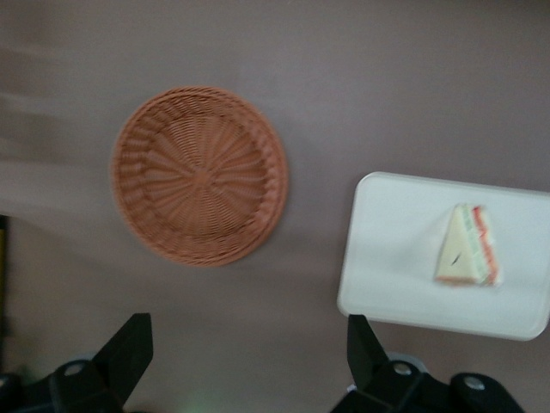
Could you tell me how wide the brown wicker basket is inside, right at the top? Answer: about 0.275 metres
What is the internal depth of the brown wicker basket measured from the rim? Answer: about 0.044 metres
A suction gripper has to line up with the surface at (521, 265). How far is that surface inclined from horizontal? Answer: about 0 deg
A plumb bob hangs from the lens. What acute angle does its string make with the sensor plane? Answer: about 81 deg
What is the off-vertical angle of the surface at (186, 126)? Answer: about 89 deg
